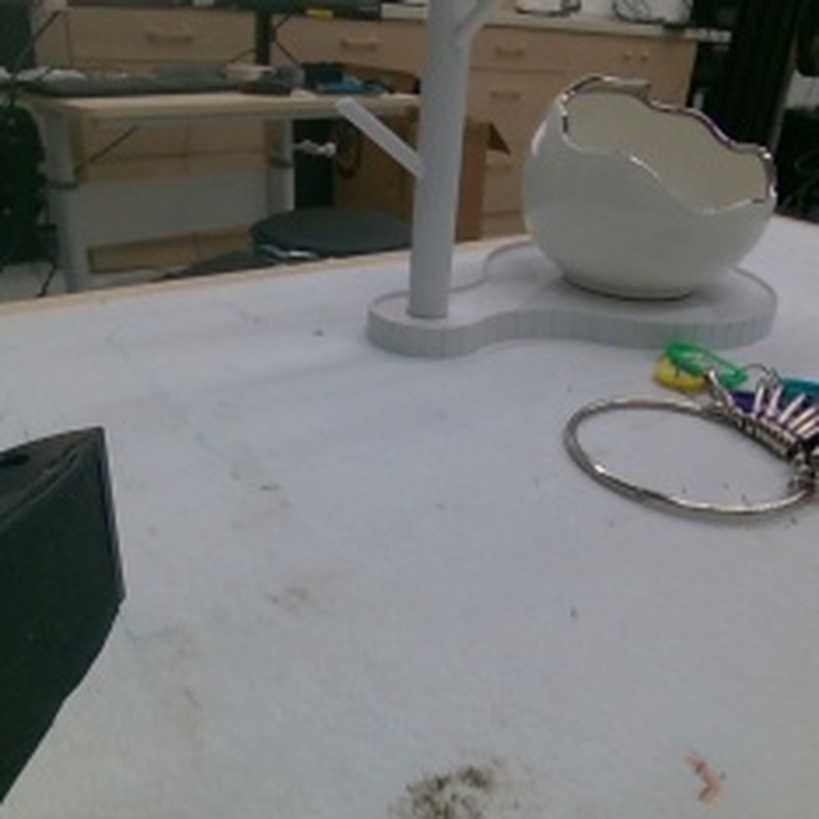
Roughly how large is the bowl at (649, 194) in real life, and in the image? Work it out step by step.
Physical span ≈ 12.3 cm
Edges: (533, 146), (746, 253)
Span in the image = √((746 − 533)² + (253 − 146)²) = 238 px
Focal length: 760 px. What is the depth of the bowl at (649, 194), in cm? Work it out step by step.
Distance from the camera = focal length × physical span ÷ span in the image = 760 × 12.3 ÷ 238 = 39.3 cm
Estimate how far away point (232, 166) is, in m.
2.061
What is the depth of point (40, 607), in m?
0.075
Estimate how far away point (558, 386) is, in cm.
34.0
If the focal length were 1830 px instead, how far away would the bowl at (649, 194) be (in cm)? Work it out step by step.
Distance from the camera = focal length × physical span ÷ span in the image = 1830 × 12.3 ÷ 238 = 94.6 cm
